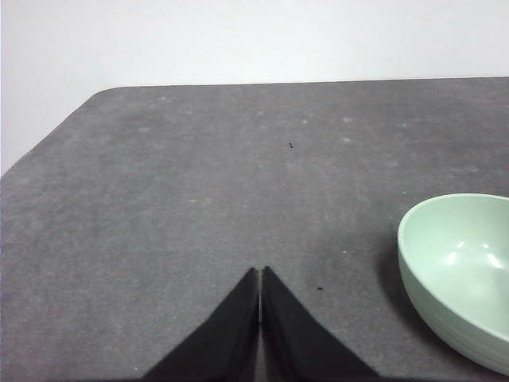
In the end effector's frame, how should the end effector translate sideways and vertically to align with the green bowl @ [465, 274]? 15.4 cm right, 8.5 cm down
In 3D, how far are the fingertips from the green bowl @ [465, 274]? 21.9 cm
